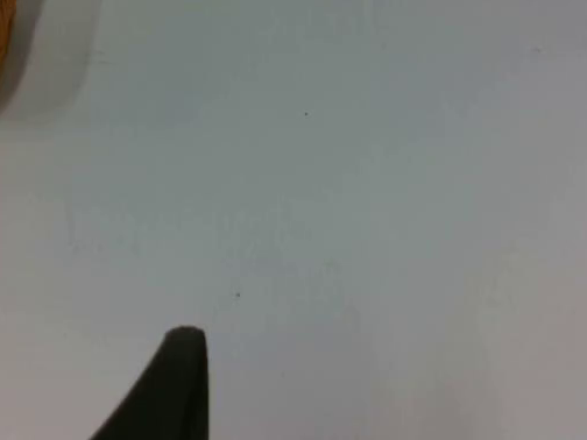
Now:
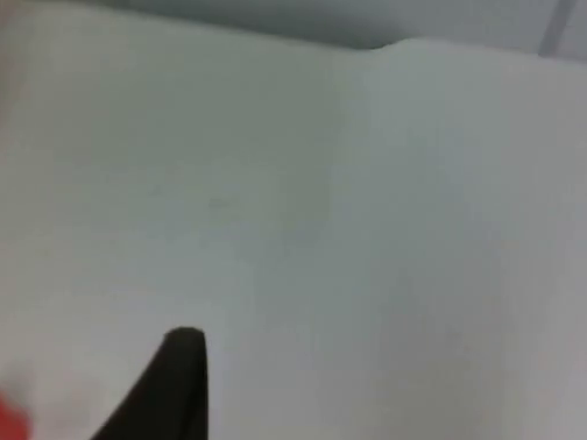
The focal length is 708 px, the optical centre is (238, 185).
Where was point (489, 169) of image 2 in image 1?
[328, 1]
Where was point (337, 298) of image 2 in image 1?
[212, 102]
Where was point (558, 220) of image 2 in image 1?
[389, 25]
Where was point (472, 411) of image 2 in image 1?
[338, 156]
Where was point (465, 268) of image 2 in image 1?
[318, 67]
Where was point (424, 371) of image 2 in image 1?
[294, 138]
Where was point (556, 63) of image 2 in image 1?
out of view
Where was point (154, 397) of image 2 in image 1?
on the gripper
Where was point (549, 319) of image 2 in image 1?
[392, 88]
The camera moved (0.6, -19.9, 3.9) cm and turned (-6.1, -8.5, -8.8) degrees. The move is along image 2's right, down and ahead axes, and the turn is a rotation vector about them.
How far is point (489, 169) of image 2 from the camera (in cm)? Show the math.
In image 1: (328, 1)
Lens distortion: small
With the camera's turn undone = (328, 1) rotated by (6.1, 8.5, 8.8) degrees = (478, -64)
Shift in y = -64 - 169 = -233 px
Pixels from centre = -64 - 185 = -249 px
Depth = (focal length × move down - pixels from centre × move ahead) / shift = (708 × (-19.9) - (-249) × 3.9) / (-233) = (-14089.2 - (-971.1)) / (-233) = -13118.1 / (-233) = 56.3 cm
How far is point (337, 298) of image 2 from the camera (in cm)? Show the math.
In image 1: (212, 102)
Lens distortion: small
With the camera's turn undone = (212, 102) rotated by (6.1, 8.5, 8.8) degrees = (337, 29)
Shift in y = 29 - 298 = -269 px
Pixels from centre = 29 - 185 = -156 px
Depth = (focal length × move down - pixels from centre × move ahead) / shift = (708 × (-19.9) - (-156) × 3.9) / (-269) = (-14089.2 - (-608.4)) / (-269) = -13480.8 / (-269) = 50.1 cm
